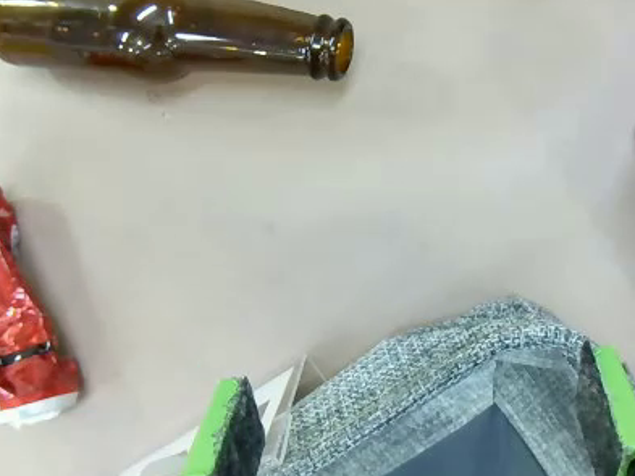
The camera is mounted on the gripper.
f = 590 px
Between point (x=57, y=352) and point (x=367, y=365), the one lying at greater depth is point (x=57, y=352).
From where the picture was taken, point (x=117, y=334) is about 27.5 centimetres away.
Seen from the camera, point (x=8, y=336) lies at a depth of 25.2 centimetres.
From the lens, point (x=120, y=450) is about 27.2 centimetres away.
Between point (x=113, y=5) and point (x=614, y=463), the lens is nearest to point (x=614, y=463).
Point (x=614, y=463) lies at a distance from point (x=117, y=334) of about 23.8 centimetres.
